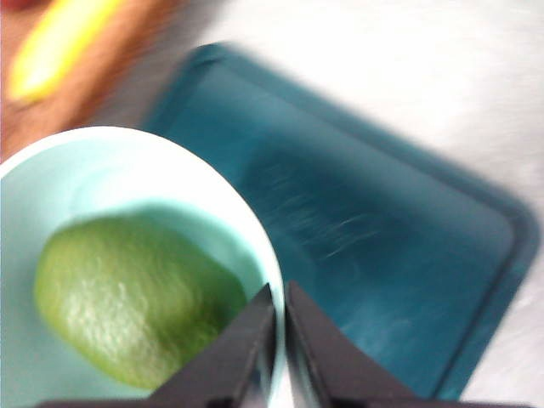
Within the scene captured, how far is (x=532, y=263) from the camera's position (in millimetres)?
235

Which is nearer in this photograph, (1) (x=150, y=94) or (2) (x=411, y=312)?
(2) (x=411, y=312)

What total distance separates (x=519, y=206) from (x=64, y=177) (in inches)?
9.71

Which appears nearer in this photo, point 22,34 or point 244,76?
point 244,76

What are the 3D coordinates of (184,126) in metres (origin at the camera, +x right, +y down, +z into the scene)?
(-0.067, -0.055, 0.276)

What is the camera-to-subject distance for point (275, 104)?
10.65 inches

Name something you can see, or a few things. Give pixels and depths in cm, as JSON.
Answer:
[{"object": "avocado", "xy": [136, 297], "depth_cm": 12.7}]

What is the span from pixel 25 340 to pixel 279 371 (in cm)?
10.5

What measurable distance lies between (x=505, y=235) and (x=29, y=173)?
25.0 cm

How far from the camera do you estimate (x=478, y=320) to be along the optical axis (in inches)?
9.15

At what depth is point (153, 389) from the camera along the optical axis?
12.8 centimetres

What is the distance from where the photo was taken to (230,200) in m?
0.123

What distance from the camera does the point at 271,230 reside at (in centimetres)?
25.6

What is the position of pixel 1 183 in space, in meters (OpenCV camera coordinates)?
(-0.089, -0.006, 0.123)

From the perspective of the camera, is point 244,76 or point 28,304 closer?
point 28,304

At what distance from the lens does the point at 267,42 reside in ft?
0.918

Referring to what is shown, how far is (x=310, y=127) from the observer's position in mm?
265

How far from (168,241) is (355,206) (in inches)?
5.66
